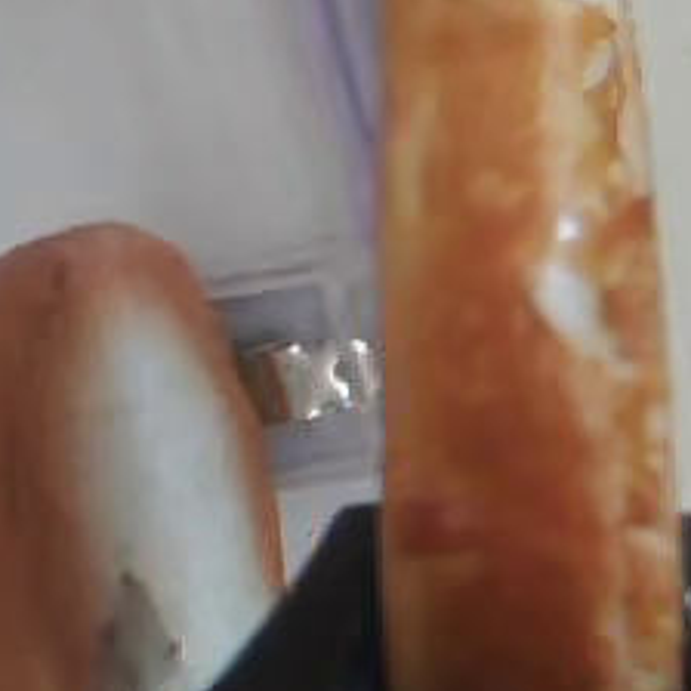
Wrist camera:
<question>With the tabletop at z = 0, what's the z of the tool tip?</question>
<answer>To bring its tips level with the tabletop, the hand must descend 11.8 centimeters.</answer>
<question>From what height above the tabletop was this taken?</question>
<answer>The camera is 21.7 centimeters above the tabletop.</answer>
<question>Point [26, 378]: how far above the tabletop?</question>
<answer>Point [26, 378] is 7.4 centimeters above the tabletop.</answer>
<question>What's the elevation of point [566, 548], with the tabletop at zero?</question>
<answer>Point [566, 548] is 15.2 centimeters above the tabletop.</answer>
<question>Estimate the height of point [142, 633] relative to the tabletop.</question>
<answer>Relative to the tabletop, the height of point [142, 633] is 7.8 centimeters.</answer>
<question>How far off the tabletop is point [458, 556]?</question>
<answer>Relative to the tabletop, the height of point [458, 556] is 15.1 centimeters.</answer>
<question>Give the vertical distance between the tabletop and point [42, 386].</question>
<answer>Relative to the tabletop, the height of point [42, 386] is 7.3 centimeters.</answer>
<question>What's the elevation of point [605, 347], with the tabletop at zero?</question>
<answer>Relative to the tabletop, the height of point [605, 347] is 14.7 centimeters.</answer>
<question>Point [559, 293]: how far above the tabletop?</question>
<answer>Relative to the tabletop, the height of point [559, 293] is 14.6 centimeters.</answer>
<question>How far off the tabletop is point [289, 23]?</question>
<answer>Point [289, 23] is 0.0 centimeters above the tabletop.</answer>
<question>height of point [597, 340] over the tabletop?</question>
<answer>Relative to the tabletop, the height of point [597, 340] is 14.7 centimeters.</answer>
